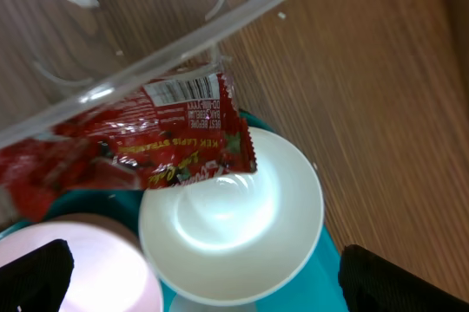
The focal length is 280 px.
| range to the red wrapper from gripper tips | 7.2 centimeters |
